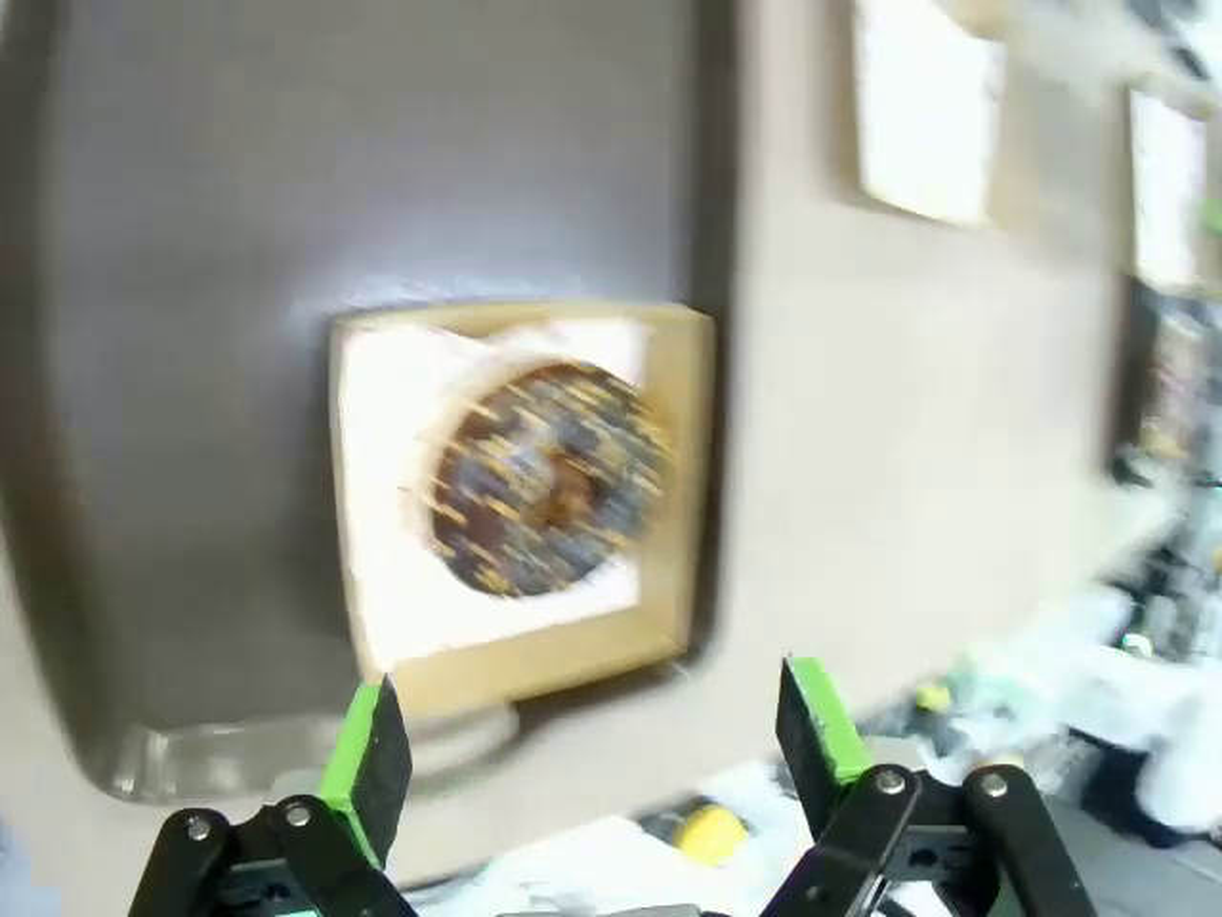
- Could you tell me whether the sprinkled donut at (x=548, y=480) would fit into a gap 7 cm wide? (yes/no)
- no
- Find the real distance, not the image one, between the pale box at (x=927, y=106) and the sprinkled donut at (x=548, y=480). No need to be exact. Answer in a sentence.
- The straight-line distance between the pale box at (x=927, y=106) and the sprinkled donut at (x=548, y=480) is 31 cm.
- Which sits closer to the camera, the sprinkled donut at (x=548, y=480) or the pale box at (x=927, y=106), in this frame? Answer in a sentence.
- Between the sprinkled donut at (x=548, y=480) and the pale box at (x=927, y=106), the one closer to the camera is the sprinkled donut.
